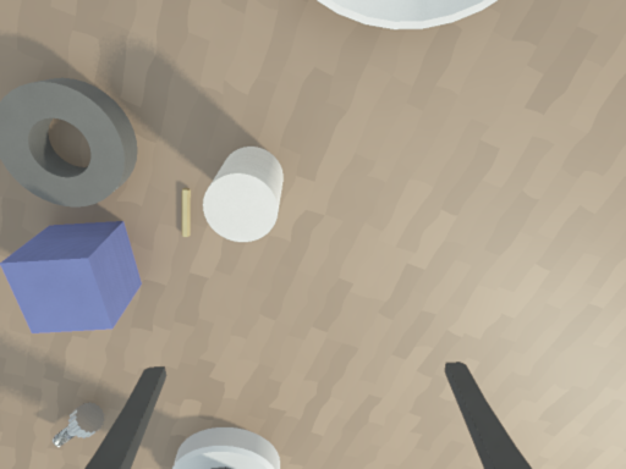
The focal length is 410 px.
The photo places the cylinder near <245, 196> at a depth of 200 millimeters.
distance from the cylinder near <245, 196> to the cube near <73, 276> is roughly 106 millimeters
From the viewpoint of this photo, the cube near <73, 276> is 222 millimeters away.
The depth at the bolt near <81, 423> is 312 millimeters.
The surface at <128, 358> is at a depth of 310 millimeters.
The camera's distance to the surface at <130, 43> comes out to 215 millimeters.
